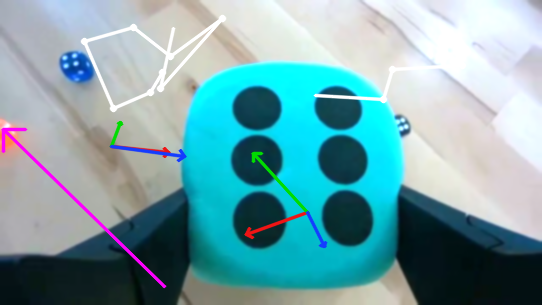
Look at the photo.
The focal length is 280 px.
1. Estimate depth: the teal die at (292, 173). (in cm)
The teal die at (292, 173) is at a depth of 9.1 centimetres.
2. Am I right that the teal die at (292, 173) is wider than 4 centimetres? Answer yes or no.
Yes.
